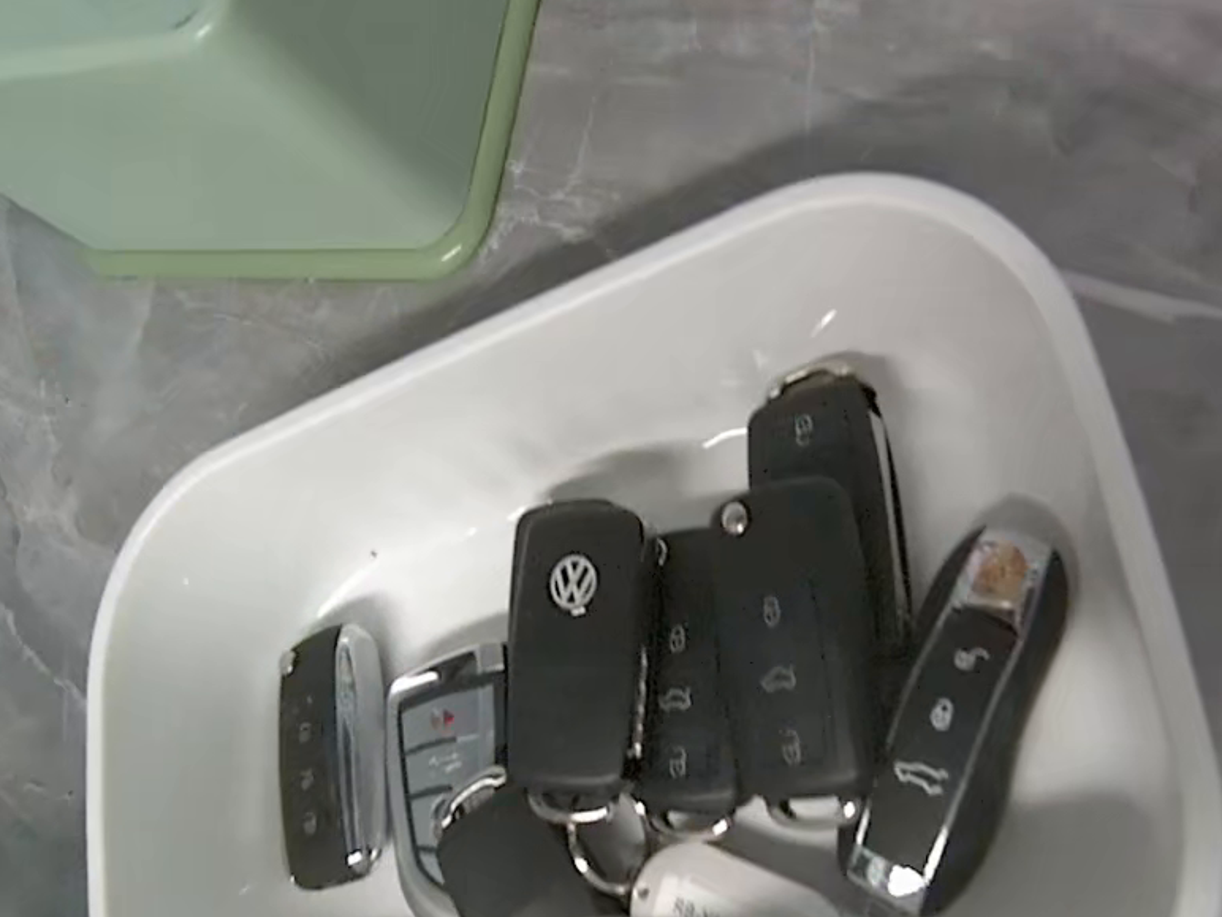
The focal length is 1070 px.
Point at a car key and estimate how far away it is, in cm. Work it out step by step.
Location: (1005, 585)
Edges: (899, 700), (1018, 740)
Size in the image = sqrt((1018 - 899)**2 + (740 - 700)**2) = 126 px
Real size ~ 2.5 cm
Distance = focal length * real size / size in the image = 1070 * 2.5 / 126 = 21.2 cm
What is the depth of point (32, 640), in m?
0.383
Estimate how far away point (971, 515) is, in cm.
24.5
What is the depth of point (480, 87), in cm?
32.0
